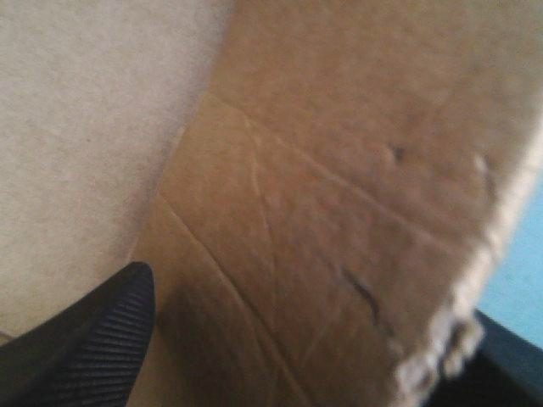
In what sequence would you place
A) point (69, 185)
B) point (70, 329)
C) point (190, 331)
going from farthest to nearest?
1. point (69, 185)
2. point (190, 331)
3. point (70, 329)

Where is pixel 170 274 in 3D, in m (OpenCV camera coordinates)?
(-0.031, 0.028, 0.132)

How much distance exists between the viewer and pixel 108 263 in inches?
6.54

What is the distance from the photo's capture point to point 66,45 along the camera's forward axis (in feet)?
0.499

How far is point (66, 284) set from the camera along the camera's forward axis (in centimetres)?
16.7

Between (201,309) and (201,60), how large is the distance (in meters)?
0.088

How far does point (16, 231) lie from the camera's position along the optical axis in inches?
6.42

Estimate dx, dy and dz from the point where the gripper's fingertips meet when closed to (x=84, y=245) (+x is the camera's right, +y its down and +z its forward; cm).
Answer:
(-7.4, -0.8, 4.2)

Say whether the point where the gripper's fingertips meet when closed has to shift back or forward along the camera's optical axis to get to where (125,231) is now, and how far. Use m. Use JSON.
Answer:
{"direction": "forward", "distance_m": 0.041}

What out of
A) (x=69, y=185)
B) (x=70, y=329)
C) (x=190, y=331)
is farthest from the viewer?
(x=69, y=185)

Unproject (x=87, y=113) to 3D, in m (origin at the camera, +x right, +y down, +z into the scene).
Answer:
(-0.067, -0.026, 0.156)

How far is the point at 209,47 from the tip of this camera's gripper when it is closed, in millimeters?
89

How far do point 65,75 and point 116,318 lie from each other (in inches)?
3.91

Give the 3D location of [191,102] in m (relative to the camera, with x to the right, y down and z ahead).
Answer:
(-0.029, -0.030, 0.155)

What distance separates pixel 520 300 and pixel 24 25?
216 mm

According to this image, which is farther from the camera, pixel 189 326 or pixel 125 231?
pixel 125 231

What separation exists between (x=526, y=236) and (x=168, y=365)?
14.1cm

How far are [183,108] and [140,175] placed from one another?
3.1 centimetres

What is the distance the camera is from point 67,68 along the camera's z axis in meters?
0.153

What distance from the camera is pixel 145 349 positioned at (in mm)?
115

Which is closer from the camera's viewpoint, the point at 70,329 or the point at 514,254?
the point at 70,329

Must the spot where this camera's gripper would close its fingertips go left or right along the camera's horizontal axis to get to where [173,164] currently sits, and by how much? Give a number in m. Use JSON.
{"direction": "left", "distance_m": 0.037}

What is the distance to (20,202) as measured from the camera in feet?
0.528

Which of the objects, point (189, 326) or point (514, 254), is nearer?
point (189, 326)

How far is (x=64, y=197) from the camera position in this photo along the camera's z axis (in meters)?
0.161

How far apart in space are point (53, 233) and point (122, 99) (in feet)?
0.194

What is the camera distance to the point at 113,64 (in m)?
0.153
